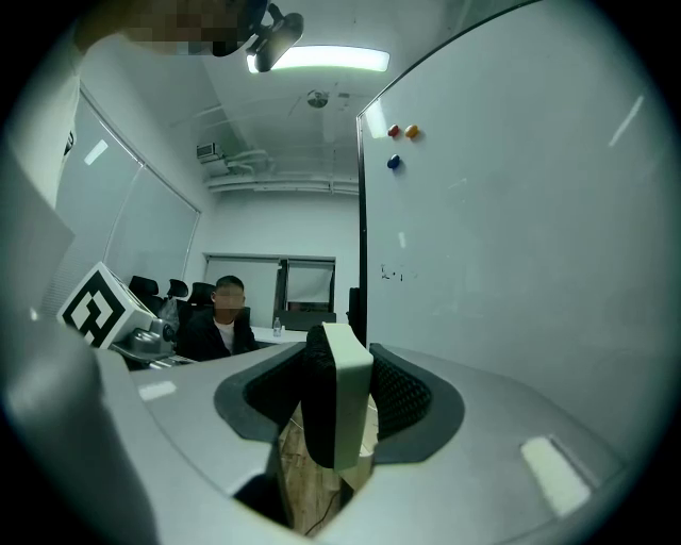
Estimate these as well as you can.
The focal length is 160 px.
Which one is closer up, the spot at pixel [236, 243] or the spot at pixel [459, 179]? The spot at pixel [459, 179], it seems.
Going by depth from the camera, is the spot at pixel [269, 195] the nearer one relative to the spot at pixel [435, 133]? No.
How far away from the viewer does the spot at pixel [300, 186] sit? Estimated at 2.13 m.
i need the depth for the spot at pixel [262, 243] Maybe 2.18 m.
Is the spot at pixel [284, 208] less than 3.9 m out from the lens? Yes.
